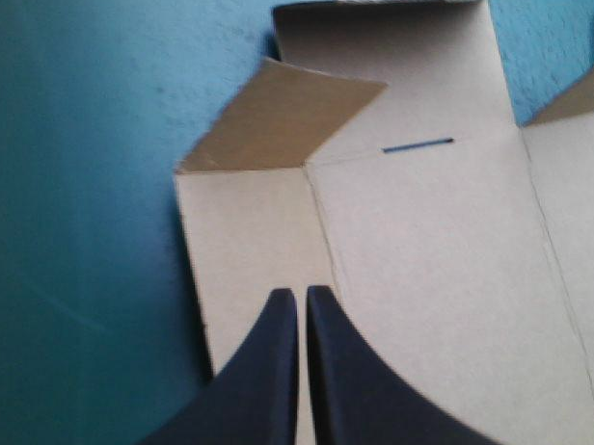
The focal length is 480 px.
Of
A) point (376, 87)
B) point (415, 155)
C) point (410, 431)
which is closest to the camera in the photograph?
point (410, 431)

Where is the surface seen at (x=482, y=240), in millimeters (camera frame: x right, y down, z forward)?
(135, 13, 351)

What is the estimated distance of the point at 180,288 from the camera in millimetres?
289

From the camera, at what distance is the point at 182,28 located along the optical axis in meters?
0.309

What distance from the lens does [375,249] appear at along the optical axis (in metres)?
0.328

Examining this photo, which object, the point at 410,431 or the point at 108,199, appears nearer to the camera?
the point at 410,431

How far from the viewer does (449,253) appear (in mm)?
343

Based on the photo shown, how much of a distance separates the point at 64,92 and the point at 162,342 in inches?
6.29

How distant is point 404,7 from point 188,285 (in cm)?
25.9

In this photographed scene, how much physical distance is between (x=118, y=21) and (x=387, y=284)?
0.803ft

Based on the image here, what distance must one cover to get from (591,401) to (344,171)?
0.247m

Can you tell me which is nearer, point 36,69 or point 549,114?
point 36,69

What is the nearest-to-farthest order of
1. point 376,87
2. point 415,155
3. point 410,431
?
point 410,431, point 376,87, point 415,155

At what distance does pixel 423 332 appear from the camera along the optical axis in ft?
1.081

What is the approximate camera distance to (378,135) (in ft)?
1.111

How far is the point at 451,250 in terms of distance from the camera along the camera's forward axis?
0.343 metres

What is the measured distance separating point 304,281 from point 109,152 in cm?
14.3

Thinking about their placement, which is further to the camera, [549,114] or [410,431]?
[549,114]

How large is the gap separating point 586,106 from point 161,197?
0.324 meters

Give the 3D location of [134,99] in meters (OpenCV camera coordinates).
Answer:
(-0.101, -0.077, 0.295)

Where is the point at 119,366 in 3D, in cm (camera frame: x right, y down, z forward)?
(-10.0, 8.1, 27.5)

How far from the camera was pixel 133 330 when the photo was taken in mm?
279

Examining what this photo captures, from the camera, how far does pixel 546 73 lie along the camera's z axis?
0.386 meters
